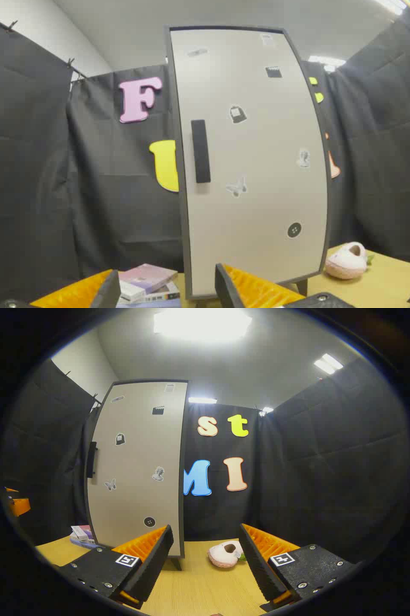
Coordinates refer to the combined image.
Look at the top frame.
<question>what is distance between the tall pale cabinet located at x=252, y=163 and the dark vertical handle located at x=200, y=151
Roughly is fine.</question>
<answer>Around 13 centimetres.</answer>
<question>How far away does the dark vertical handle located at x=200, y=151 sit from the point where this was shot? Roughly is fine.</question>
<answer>Somewhere near 47 centimetres.</answer>
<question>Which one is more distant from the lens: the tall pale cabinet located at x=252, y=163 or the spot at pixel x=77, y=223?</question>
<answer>The spot at pixel x=77, y=223 is further.</answer>
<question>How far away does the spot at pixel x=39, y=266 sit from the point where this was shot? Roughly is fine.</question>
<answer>Depth: 62 centimetres.</answer>
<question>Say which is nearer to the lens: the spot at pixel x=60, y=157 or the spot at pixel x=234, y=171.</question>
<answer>That would be the spot at pixel x=234, y=171.</answer>
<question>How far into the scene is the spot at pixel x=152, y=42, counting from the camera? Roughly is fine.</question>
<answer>260 centimetres.</answer>
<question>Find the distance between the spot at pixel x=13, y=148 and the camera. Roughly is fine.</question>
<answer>About 66 centimetres from the camera.</answer>
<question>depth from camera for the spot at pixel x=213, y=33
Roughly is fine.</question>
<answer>55 centimetres from the camera.</answer>
